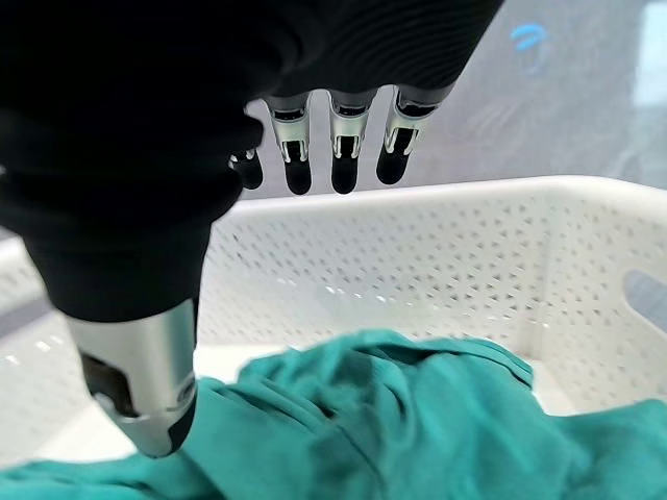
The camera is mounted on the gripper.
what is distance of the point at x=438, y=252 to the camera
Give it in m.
The point at x=438, y=252 has a depth from the camera of 0.281 m.
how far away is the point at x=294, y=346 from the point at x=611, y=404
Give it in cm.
The distance of the point at x=611, y=404 from the point at x=294, y=346 is about 24.1 cm.
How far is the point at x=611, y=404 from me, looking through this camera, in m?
Looking through the camera, the point at x=611, y=404 is about 0.193 m away.
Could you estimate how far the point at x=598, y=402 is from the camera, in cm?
The estimated depth of the point at x=598, y=402 from the camera is 20.4 cm.
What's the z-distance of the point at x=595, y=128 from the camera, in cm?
Measured from the camera, the point at x=595, y=128 is 31.6 cm away.
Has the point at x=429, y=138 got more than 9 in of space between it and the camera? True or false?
true
